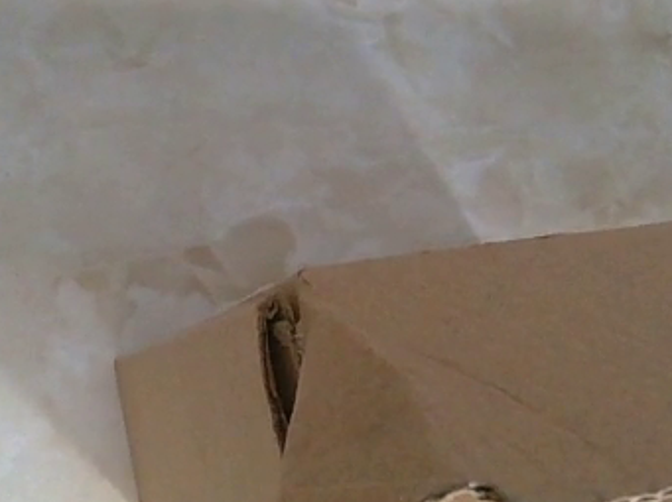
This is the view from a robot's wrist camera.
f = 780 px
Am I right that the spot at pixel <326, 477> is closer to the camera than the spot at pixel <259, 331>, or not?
yes
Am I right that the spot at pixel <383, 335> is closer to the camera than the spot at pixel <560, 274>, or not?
yes
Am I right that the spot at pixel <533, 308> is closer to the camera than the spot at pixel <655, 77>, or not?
yes
